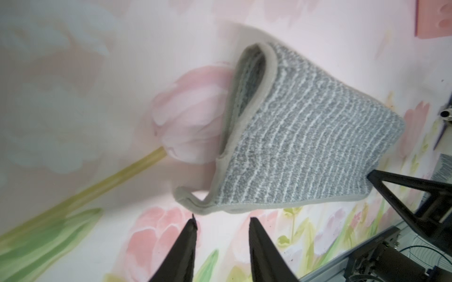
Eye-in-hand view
> aim check on the dishcloth at (x=305, y=146), tolerance 0.032 m
Yes or no?
no
> How much approach distance remains between the fingertips and the dishcloth at (x=305, y=146)?
0.048 m
